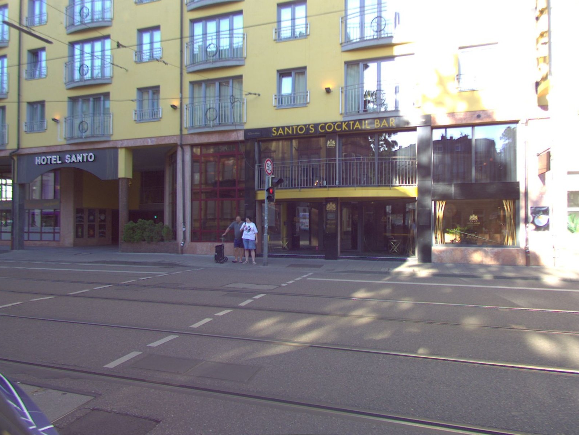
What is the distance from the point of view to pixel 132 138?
679 inches

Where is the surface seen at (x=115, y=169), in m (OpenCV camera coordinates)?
(-8.34, -2.25, 17.71)

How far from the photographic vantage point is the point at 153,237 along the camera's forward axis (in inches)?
670

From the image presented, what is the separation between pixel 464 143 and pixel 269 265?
8.37 m

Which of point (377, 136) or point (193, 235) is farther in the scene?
point (193, 235)

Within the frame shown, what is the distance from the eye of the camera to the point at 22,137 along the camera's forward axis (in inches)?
772

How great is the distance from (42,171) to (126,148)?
17.2 ft

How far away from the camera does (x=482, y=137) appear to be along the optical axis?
12.8 metres

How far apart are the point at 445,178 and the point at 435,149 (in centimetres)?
114

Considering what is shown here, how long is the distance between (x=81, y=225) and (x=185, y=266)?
1305cm

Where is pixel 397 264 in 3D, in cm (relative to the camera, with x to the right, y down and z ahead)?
(383, 161, 1267)

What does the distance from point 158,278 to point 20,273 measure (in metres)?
4.57

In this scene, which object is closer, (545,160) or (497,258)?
(545,160)

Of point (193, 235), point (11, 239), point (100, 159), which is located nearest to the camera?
point (193, 235)

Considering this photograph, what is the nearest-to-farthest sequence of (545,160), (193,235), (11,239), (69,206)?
(545,160)
(193,235)
(11,239)
(69,206)

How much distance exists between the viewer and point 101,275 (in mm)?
10710

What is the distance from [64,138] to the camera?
18.6m

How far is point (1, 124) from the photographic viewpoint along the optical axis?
803 inches

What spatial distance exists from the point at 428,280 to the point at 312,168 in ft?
22.8

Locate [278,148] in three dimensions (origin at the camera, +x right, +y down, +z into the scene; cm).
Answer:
(-46, -287, 1539)

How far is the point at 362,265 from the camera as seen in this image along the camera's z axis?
485 inches

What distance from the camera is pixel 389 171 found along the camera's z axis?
13.9 metres

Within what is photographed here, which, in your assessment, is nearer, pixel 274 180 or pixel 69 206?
pixel 274 180
